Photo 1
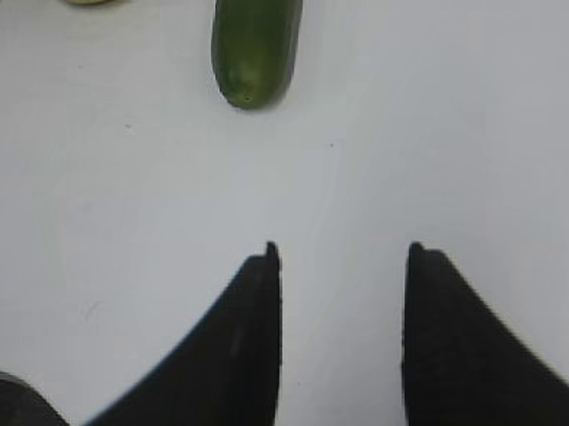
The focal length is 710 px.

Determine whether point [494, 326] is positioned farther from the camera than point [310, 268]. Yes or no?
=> no
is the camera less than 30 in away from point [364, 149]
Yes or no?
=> yes
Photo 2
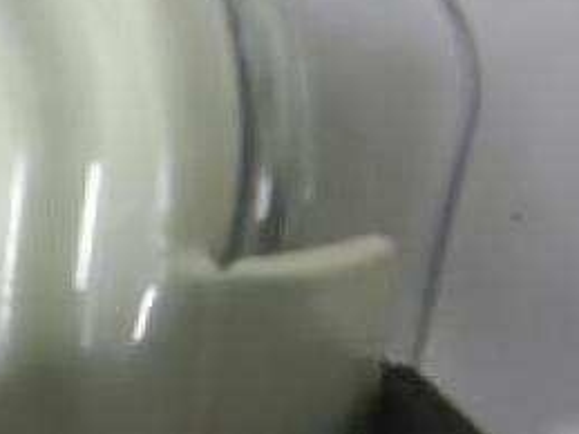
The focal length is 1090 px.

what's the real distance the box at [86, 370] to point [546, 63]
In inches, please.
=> Somewhere around 2.4 in.
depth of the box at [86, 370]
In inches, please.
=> 3.6 in or so.
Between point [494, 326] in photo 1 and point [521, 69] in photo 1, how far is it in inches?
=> The distance is about 14.6 in.
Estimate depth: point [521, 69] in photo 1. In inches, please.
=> 16.9 in from the camera.
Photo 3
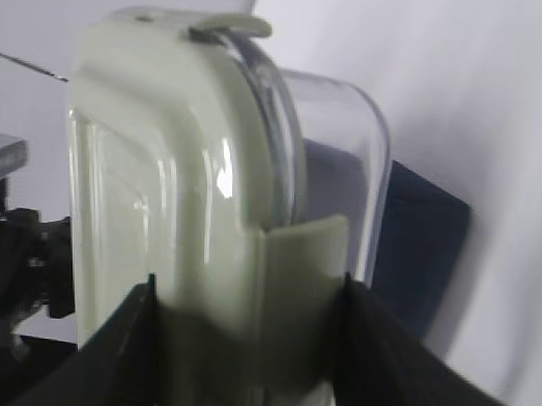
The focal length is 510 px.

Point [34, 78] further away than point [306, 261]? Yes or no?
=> yes
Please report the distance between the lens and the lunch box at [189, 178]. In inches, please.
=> I'd estimate 3.7 in.
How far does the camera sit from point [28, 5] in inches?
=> I'd estimate 26.4 in.
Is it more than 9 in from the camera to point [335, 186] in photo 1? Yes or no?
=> yes
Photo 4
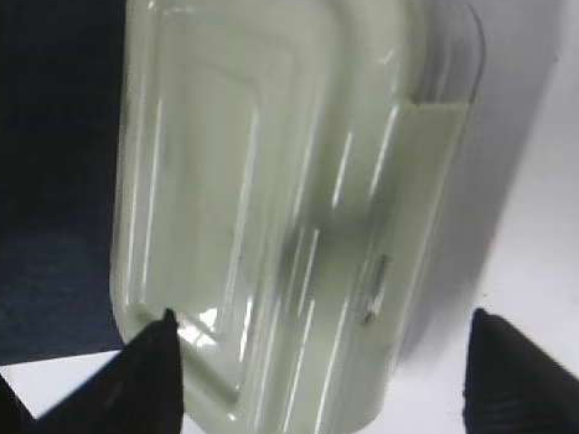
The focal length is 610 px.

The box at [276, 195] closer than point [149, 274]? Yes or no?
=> yes
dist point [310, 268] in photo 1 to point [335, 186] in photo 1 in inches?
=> Roughly 2.0 in.
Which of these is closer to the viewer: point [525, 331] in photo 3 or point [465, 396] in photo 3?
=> Point [465, 396] in photo 3.
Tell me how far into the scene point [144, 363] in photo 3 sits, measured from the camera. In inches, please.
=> Close to 3.6 in.
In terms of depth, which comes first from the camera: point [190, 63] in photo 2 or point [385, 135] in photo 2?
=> Should be point [190, 63] in photo 2.
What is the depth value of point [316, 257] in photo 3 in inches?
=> Roughly 3.8 in.
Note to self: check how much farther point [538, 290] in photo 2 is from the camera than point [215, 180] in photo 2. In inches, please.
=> Something like 1.5 in.
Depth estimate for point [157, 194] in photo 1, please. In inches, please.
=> 15.4 in.
